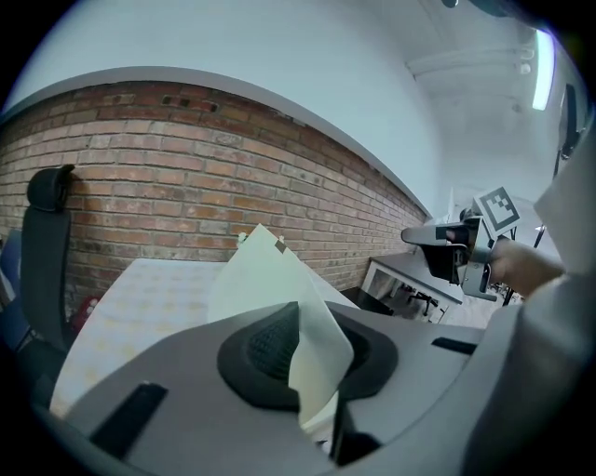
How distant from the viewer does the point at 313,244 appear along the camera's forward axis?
2.647ft

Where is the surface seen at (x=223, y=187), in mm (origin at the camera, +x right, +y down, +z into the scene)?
(-298, -192, 492)

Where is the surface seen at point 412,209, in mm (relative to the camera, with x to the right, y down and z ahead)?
(1437, -343, 1502)

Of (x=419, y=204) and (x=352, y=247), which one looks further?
(x=419, y=204)

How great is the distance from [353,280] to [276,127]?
1218 millimetres

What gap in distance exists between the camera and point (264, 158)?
1.766 feet

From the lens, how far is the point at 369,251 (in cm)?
116.6

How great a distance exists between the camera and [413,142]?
0.900 m

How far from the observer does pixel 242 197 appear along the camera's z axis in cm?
54.3

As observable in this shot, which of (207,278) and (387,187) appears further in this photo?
(387,187)

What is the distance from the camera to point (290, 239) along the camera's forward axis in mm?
717

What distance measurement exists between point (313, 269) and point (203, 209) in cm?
67.4

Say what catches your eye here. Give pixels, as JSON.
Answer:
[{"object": "cover", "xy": [261, 278]}]

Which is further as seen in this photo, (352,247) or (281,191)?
(352,247)

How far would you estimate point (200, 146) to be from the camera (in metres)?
0.402

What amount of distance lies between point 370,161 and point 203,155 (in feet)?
2.888

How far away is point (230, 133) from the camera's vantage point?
439 millimetres

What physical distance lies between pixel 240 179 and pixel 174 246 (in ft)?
1.245
